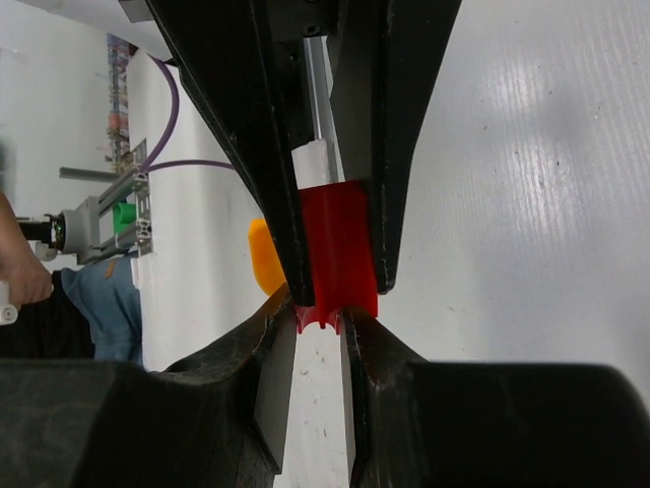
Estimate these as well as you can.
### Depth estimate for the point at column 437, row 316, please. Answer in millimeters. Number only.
342

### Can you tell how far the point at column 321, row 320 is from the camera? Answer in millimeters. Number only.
104

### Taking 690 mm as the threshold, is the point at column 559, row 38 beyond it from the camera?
No

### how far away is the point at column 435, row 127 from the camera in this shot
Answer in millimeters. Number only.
346

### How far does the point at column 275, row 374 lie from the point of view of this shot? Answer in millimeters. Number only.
68

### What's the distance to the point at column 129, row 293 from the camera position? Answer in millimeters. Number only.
873

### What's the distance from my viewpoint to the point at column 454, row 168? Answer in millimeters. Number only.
332

